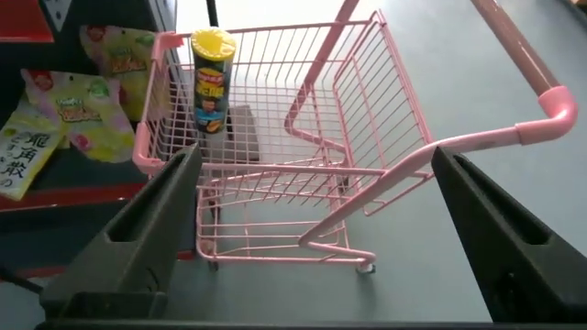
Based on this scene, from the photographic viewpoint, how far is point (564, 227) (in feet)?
4.551

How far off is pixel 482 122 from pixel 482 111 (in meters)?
0.079

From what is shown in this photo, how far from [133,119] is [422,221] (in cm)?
115.3

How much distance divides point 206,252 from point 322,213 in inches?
18.76

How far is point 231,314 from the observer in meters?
1.034

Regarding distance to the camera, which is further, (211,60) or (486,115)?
(486,115)

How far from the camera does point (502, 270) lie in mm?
79

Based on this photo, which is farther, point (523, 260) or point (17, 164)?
point (17, 164)

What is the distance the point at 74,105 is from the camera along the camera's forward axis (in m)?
0.565

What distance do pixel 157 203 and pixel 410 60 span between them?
1.981 meters

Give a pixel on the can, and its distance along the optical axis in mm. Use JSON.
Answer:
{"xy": [211, 82], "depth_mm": 507}

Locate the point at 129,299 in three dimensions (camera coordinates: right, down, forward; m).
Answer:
(-0.034, 0.028, 0.064)

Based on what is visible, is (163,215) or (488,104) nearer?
(163,215)

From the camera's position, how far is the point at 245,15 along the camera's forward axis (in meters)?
1.827

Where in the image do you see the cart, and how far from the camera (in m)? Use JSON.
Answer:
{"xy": [550, 101], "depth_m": 0.394}

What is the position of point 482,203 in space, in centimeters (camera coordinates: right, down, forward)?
(5.6, 1.1, 8.8)

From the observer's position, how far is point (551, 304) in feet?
0.205

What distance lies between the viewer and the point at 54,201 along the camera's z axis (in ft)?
2.142

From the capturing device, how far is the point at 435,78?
1.759 meters
